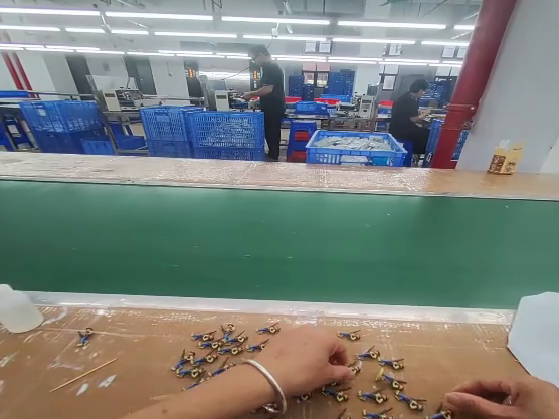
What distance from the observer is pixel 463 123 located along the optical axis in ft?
6.397

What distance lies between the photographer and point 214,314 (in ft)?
1.457

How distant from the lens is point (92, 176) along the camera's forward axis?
1.171 metres

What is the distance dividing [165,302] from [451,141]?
2163 millimetres

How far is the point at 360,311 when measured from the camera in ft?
1.437

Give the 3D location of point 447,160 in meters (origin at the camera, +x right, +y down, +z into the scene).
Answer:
(1.143, -0.439, 2.065)

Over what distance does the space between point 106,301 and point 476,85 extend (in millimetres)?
2233

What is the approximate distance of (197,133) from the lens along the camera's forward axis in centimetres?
337.3

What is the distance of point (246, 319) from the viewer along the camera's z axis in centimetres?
42.9

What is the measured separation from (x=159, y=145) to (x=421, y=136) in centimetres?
334.0

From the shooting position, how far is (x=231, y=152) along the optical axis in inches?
136.95

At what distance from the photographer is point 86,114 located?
14.109ft

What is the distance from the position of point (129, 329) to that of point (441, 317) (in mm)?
430

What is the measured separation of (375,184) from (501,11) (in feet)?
4.968

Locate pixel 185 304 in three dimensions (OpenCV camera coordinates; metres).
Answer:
(-0.136, 0.186, 0.469)

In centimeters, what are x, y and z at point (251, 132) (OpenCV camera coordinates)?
(-27.3, -103.4, 332.3)

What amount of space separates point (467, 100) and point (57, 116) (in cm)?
455.5

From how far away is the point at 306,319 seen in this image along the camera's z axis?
1.406ft
